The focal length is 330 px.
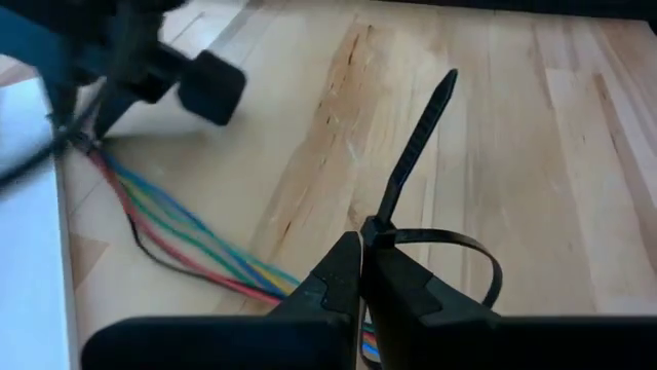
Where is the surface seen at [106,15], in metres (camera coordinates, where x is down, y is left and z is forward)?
(-0.097, 0.127, 0.185)

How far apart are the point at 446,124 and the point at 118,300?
0.251 meters

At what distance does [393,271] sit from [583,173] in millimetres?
221

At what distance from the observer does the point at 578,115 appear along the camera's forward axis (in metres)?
0.261

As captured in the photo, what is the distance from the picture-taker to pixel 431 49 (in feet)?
1.069

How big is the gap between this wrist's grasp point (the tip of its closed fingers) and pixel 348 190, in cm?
11.8

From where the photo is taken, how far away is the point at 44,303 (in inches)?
7.36

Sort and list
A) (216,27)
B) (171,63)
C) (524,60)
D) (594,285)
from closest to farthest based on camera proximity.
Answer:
(594,285) → (171,63) → (524,60) → (216,27)

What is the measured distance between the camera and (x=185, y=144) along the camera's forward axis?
259 millimetres

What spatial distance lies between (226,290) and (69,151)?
0.187 m

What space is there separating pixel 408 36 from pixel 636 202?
24.2cm

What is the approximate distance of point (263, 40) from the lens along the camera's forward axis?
34.9cm

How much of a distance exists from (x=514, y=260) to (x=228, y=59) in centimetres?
30.2

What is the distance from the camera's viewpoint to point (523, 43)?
12.83 inches

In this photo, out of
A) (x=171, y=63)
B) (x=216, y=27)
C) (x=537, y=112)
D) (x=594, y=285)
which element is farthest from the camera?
(x=216, y=27)

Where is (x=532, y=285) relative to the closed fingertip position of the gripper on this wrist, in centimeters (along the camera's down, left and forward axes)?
(3.4, -10.1, 7.2)

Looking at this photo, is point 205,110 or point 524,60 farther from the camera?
point 524,60

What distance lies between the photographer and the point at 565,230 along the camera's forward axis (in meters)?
0.201

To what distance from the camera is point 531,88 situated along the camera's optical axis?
28.3 cm

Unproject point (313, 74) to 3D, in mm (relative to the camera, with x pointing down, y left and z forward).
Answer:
(-106, 17, 309)

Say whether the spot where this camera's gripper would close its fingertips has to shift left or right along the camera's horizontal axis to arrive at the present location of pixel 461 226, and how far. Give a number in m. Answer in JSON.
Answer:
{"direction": "right", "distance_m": 0.070}

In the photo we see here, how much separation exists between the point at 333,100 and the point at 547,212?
180 mm

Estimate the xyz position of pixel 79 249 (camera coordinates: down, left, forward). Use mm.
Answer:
(38, 159, 207)

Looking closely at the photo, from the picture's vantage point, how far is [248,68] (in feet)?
1.043

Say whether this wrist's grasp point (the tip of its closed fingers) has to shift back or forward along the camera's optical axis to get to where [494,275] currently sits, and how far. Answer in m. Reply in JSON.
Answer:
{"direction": "forward", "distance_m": 0.076}

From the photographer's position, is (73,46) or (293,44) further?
(293,44)

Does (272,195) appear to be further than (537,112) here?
No
